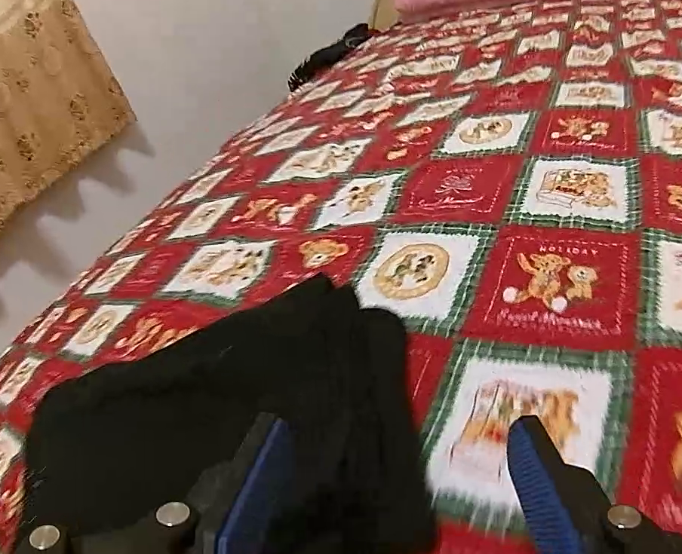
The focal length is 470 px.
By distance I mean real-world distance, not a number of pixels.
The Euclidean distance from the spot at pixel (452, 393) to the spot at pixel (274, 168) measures four hundred forty-seven millimetres.
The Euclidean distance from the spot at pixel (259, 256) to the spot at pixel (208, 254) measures ninety-one millimetres.
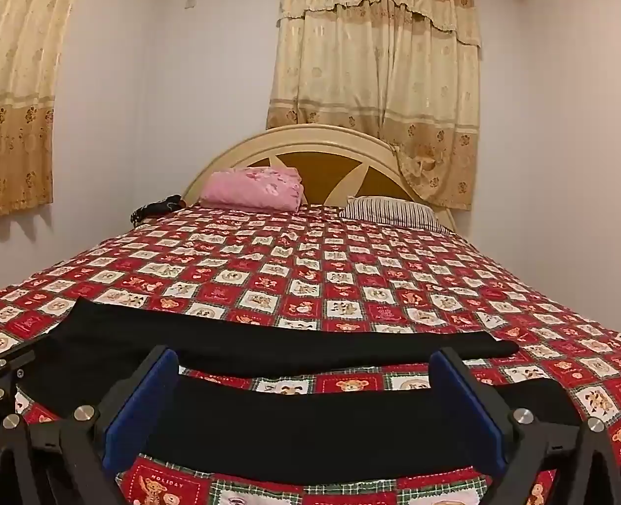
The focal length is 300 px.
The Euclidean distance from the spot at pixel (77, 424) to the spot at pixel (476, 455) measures one hundred seventeen millimetres.
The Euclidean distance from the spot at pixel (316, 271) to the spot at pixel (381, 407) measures five hundred thirty-eight millimetres.
